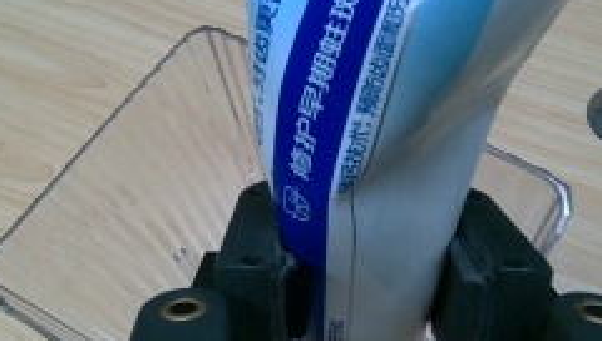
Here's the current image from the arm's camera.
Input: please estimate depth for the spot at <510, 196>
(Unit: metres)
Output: 0.231m.
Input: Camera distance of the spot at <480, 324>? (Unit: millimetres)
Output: 76mm.
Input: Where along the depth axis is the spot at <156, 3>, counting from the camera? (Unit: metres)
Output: 0.366m.
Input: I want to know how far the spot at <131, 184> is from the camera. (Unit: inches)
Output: 7.0in.
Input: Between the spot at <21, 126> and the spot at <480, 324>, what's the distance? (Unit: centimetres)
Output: 30.7cm.
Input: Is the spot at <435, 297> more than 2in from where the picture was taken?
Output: Yes.
